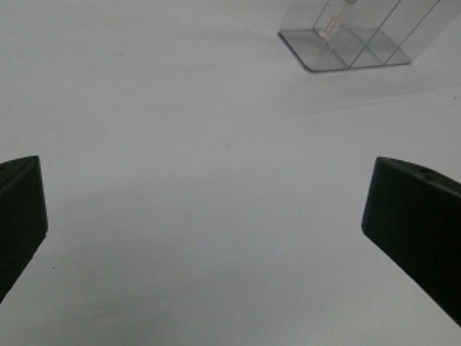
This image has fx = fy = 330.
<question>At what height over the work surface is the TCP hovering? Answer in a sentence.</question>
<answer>The tool tip's height over the work surface is 6.7 centimeters.</answer>
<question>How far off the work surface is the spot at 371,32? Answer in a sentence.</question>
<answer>Measured up from the work surface, the spot at 371,32 is at 3.5 centimeters.</answer>
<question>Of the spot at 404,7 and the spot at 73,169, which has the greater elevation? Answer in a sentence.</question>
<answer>The one that's higher is the spot at 404,7.</answer>
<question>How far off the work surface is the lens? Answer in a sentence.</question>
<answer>The lens's height over the work surface is 15.6 centimeters.</answer>
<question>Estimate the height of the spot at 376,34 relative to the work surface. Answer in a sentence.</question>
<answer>Measured up from the work surface, the spot at 376,34 is at 3.3 centimeters.</answer>
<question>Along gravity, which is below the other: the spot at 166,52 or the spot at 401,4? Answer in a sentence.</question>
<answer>The one that's lower is the spot at 166,52.</answer>
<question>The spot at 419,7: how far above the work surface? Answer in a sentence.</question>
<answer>The spot at 419,7 is 5.7 centimeters above the work surface.</answer>
